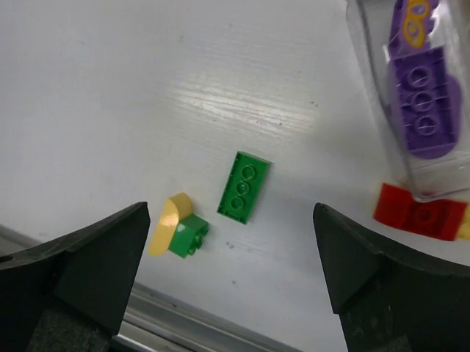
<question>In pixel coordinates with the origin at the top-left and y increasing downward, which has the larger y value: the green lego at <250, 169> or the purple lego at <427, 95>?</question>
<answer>the green lego</answer>
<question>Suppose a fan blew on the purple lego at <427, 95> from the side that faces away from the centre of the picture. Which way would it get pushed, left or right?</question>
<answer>left</answer>
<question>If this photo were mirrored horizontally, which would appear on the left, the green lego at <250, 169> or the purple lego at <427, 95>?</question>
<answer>the purple lego</answer>
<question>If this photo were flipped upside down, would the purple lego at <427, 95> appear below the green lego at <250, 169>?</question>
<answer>yes</answer>
